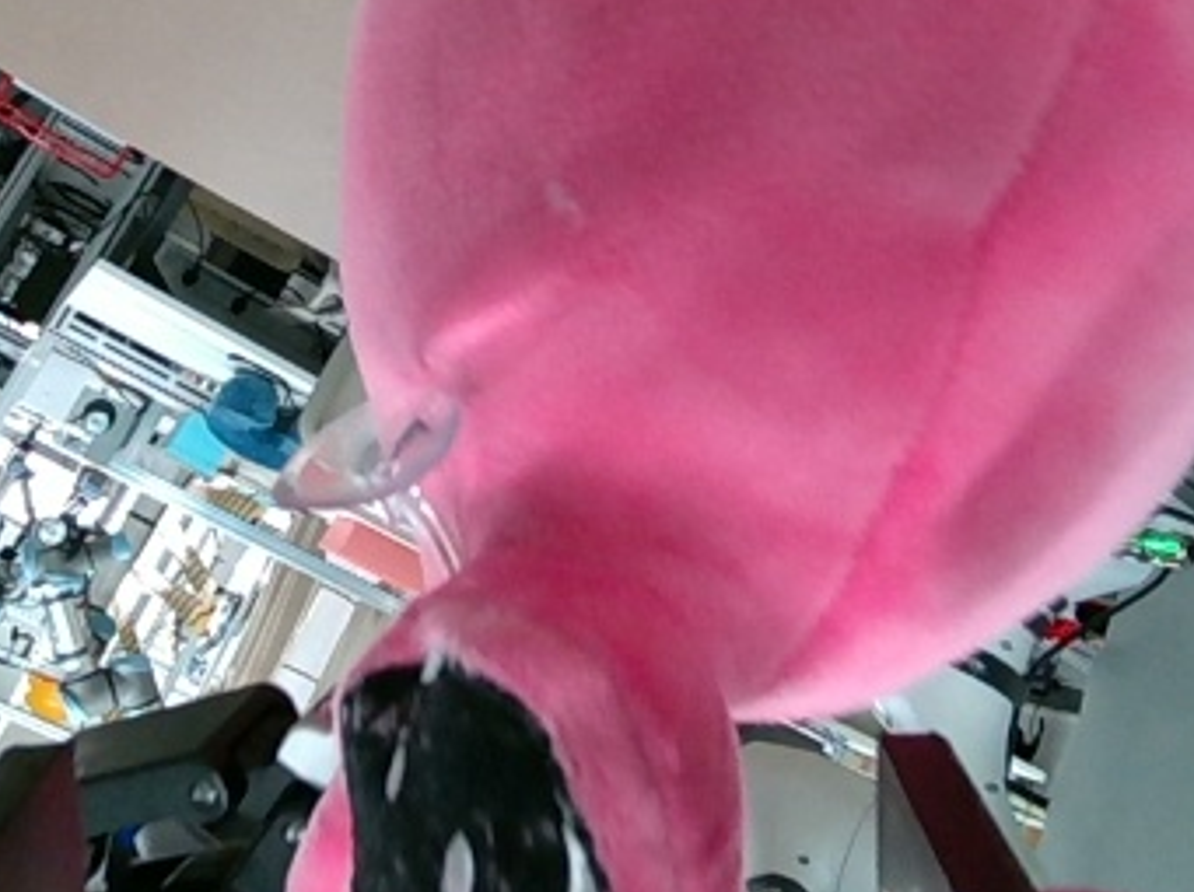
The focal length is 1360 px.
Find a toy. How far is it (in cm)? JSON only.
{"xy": [866, 68], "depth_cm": 17.2}
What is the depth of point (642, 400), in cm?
17.1
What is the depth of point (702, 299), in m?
0.168
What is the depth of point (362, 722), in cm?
15.7
